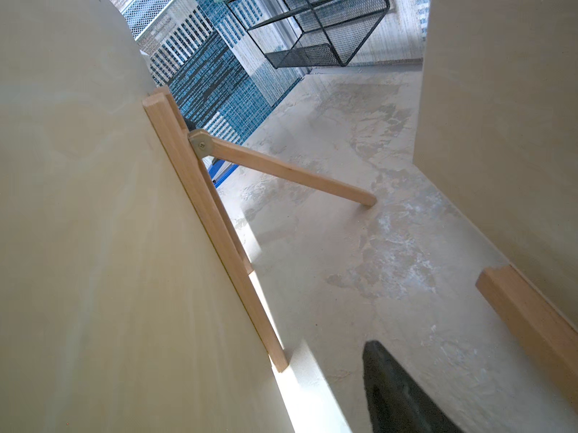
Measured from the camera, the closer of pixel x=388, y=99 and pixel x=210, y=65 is pixel x=388, y=99.
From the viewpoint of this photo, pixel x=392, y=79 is 0.463 m away.
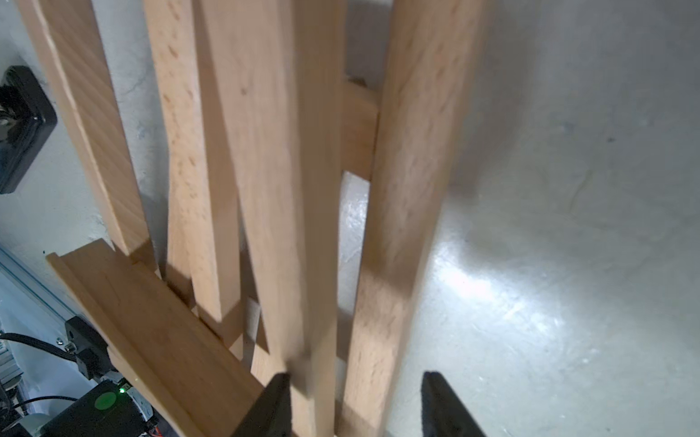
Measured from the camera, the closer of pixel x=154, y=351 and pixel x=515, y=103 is pixel x=515, y=103.
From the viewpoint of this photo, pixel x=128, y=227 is 0.156 m away.
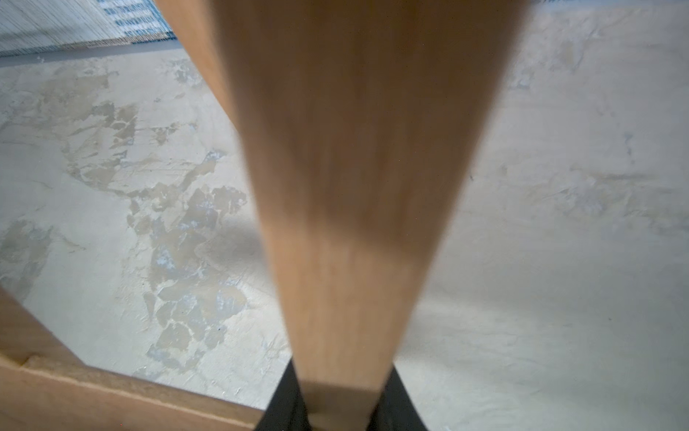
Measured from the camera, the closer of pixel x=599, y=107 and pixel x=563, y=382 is pixel x=563, y=382.
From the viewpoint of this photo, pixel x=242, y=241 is 0.217 m away.
